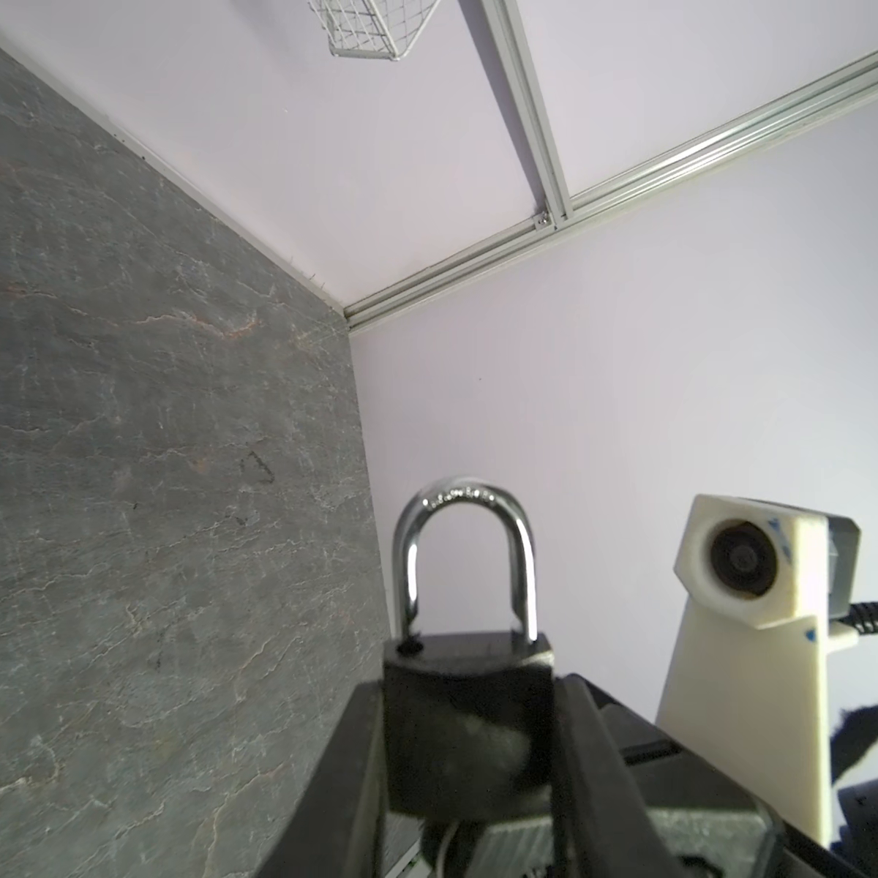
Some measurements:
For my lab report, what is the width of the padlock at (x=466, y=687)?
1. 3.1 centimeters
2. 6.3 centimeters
1
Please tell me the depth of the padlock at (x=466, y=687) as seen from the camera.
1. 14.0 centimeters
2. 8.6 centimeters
2
